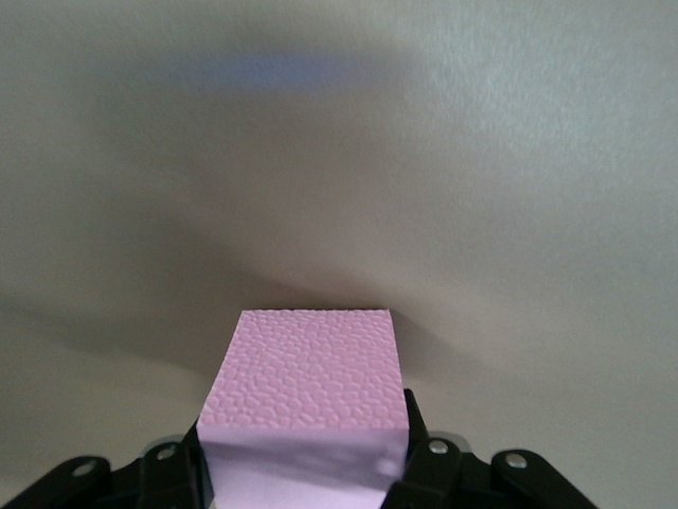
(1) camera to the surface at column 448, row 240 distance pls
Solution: Approximately 15.2 cm.
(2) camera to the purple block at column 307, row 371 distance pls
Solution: Approximately 12.9 cm.
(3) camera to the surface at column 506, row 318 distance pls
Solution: Approximately 16.4 cm.
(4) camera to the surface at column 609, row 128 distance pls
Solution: Approximately 13.4 cm.
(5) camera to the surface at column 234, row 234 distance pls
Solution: Approximately 15.7 cm.
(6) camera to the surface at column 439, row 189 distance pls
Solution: Approximately 14.5 cm.
